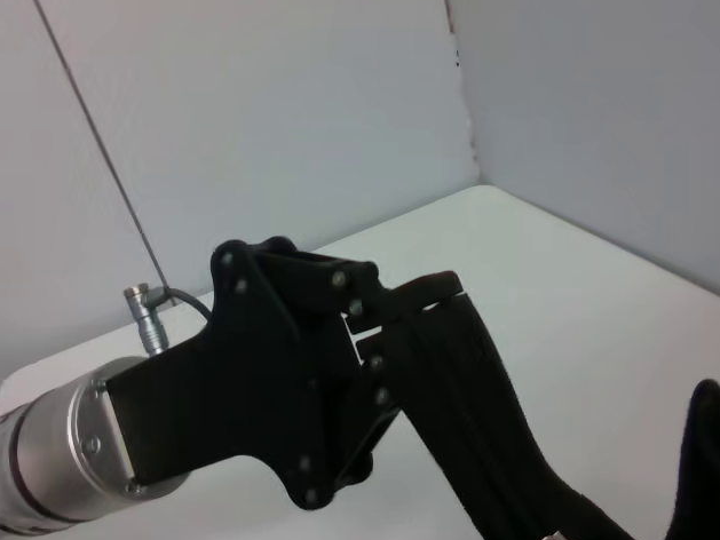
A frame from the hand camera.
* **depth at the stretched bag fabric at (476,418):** 17.3 centimetres
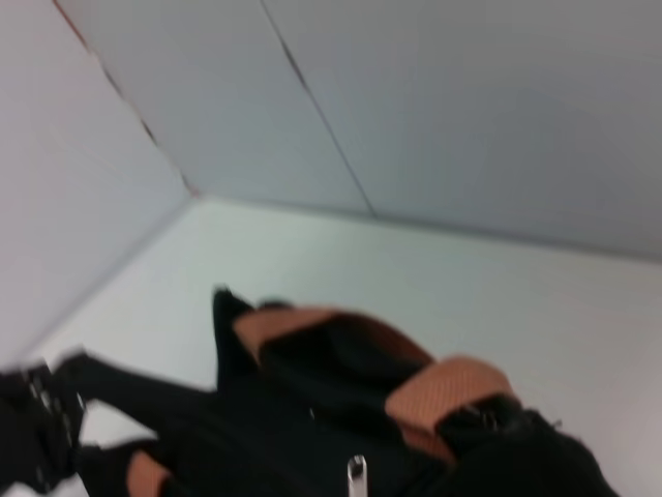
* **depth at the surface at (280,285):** 73.0 centimetres
